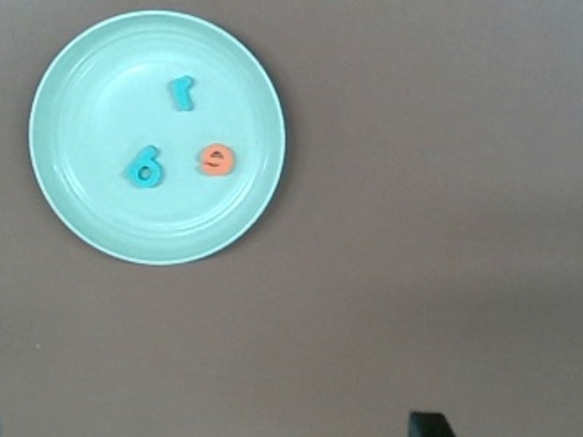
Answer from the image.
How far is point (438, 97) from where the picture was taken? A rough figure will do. 22 in
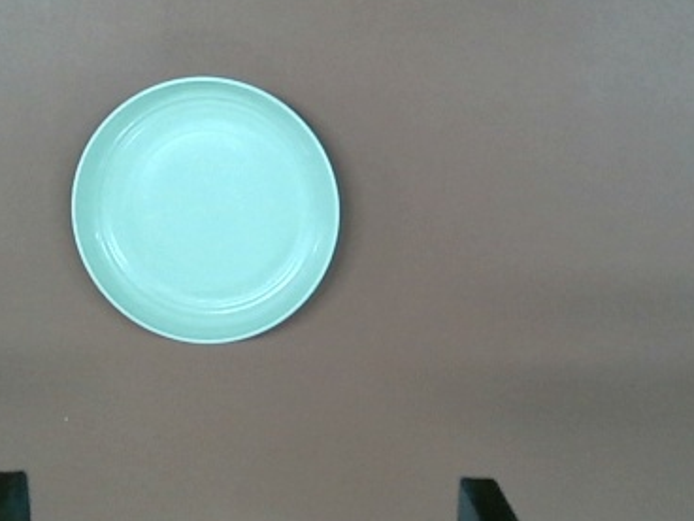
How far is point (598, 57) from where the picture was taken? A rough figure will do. 21 in
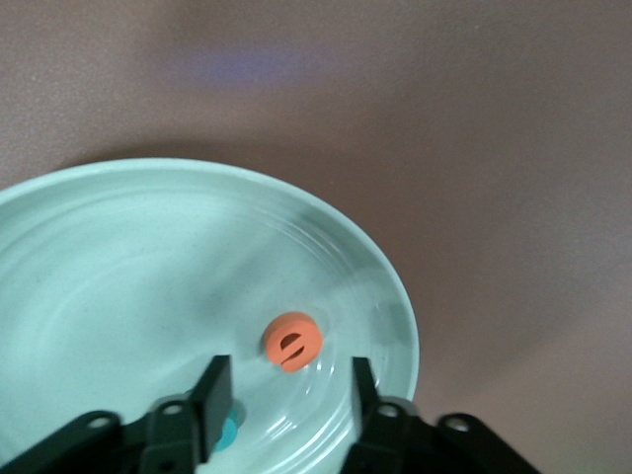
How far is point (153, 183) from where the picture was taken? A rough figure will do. 5 in
